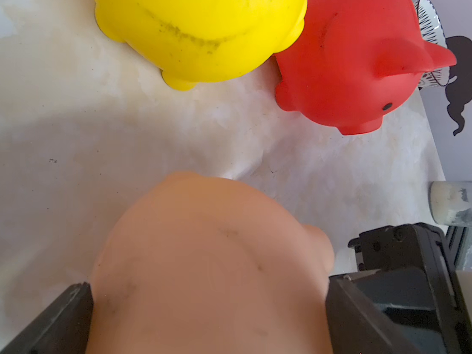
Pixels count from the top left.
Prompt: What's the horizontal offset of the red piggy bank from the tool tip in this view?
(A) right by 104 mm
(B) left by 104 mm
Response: A

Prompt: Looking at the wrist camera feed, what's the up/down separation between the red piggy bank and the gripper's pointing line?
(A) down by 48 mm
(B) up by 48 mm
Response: B

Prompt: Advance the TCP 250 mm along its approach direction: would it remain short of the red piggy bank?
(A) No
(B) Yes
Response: A

